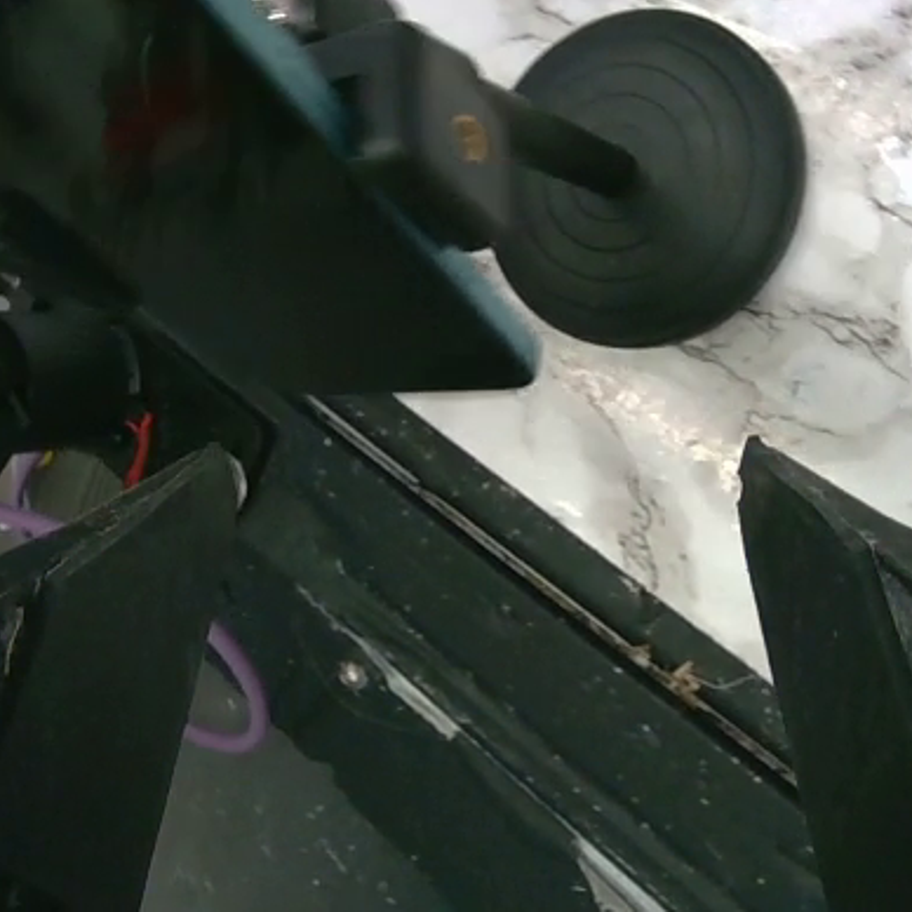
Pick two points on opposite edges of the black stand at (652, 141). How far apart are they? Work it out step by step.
True size ≈ 10.9 cm
Endpoints: (646, 347), (657, 11)
Size in the image = √((657 - 646)² + (347 - 11)²) = 336 px
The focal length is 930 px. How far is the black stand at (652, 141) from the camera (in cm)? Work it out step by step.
Distance from the camera = focal length × true size / size in the image = 930 × 10.9 / 336 = 30.2 cm
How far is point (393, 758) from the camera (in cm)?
36.5
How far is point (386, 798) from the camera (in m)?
0.37
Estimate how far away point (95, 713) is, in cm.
10.2
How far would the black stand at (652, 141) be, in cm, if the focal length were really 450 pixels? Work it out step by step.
Distance from the camera = focal length × true size / size in the image = 450 × 10.9 / 336 = 14.6 cm
